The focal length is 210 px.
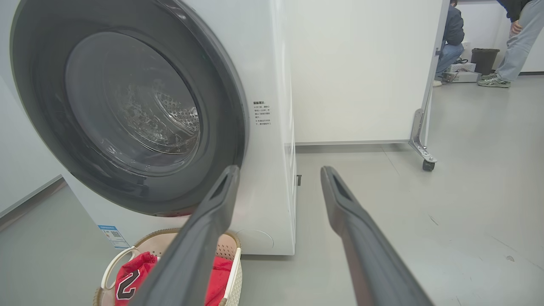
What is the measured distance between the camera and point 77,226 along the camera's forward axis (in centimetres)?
75.1

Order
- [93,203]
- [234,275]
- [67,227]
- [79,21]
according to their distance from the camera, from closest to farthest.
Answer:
[79,21]
[234,275]
[93,203]
[67,227]

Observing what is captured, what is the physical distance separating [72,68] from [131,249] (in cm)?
39.5

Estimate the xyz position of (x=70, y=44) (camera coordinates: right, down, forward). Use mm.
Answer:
(-297, -162, 298)

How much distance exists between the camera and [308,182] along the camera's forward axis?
0.863 m

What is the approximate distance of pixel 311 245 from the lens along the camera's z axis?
594 millimetres

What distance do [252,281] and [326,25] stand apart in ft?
2.876

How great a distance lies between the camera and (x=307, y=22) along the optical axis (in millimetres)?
772

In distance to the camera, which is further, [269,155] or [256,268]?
[256,268]

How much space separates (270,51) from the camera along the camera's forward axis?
0.309 m

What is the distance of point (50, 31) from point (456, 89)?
259.0cm

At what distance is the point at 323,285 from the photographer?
0.491 meters

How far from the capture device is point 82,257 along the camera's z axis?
0.628 meters

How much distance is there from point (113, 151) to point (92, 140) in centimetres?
4.2

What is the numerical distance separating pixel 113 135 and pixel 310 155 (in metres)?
0.830

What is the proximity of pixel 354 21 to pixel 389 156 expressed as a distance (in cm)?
60.0

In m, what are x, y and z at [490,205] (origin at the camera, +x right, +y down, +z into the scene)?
(0.720, 0.174, 0.642)

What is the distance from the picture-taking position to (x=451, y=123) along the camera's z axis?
4.024 feet

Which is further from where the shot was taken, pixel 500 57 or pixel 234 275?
pixel 500 57

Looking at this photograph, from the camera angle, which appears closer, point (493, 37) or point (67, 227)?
point (67, 227)

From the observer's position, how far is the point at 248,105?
355 millimetres

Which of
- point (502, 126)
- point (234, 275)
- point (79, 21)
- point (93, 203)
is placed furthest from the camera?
point (502, 126)

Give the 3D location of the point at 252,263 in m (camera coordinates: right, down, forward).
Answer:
(-0.046, 0.303, 0.565)
